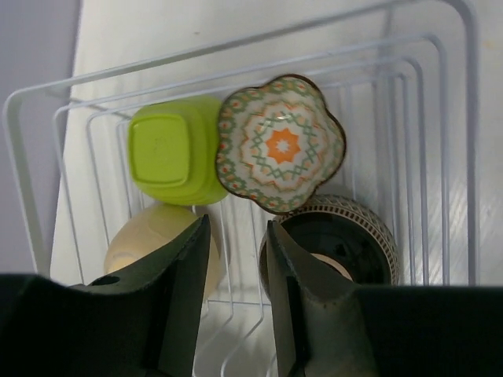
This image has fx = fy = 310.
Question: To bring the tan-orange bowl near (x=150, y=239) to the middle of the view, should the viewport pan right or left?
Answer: Left.

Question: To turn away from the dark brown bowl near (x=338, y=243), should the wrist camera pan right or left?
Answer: Left.

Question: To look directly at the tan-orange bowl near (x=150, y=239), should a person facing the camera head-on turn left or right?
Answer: Right.

